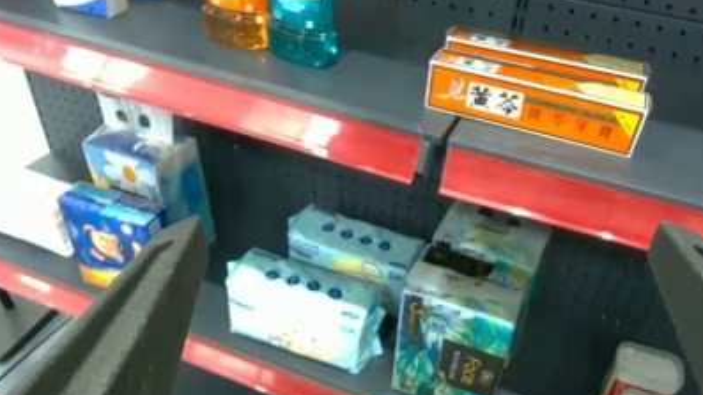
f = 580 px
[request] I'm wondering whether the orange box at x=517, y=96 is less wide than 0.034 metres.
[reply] No
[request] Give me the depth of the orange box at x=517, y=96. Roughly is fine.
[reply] About 0.50 metres
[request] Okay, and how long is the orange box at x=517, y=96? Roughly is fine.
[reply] About 0.18 metres
